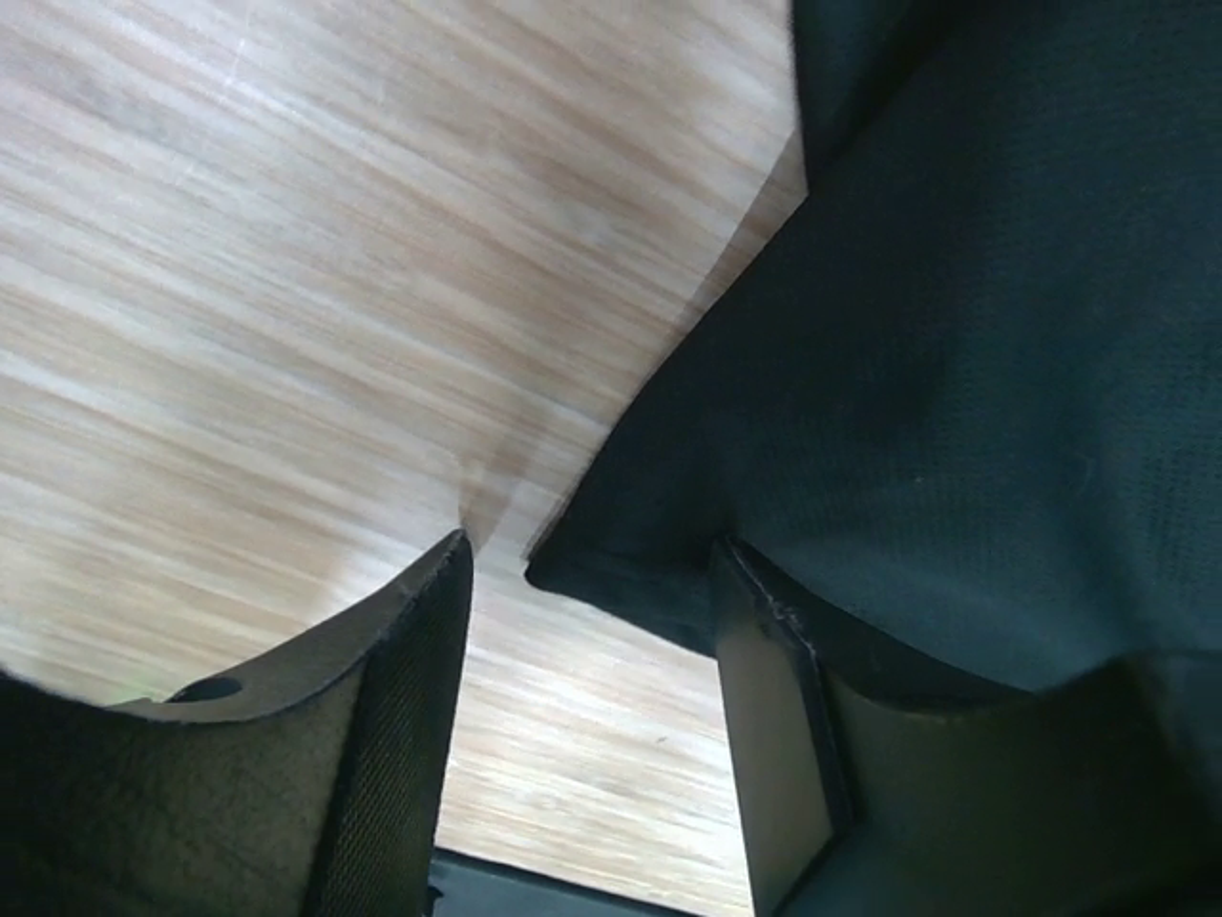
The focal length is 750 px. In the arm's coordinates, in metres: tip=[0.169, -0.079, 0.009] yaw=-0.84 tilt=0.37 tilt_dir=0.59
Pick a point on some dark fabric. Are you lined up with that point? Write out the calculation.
Dark fabric: pixel (948, 402)
Going straight down, the gripper lands at: (595, 554)
Error right in the picture ≈ 0.060 m
Error up in the picture ≈ 0.036 m
Picture right, in the arm's axes = (cos(yaw), sin(yaw)) = (cos(-0.84), sin(-0.84)) = (0.667, -0.745)
Picture up, in the arm's axes = (-sin(yaw), cos(yaw)) = (0.745, 0.667)
Move = error right × picture right + error up × picture up = 0.060 × (0.667, -0.745) + 0.036 × (0.745, 0.667) = (0.067, -0.021) m
New position = tip + move = (0.169, -0.079) + (0.067, -0.021) = (0.236, -0.100) m
Distance to move = √(0.067² + (-0.021)²) = 0.070 m
Lined up (within 0.02 m)? 0.070 ≥ 0.02, so no
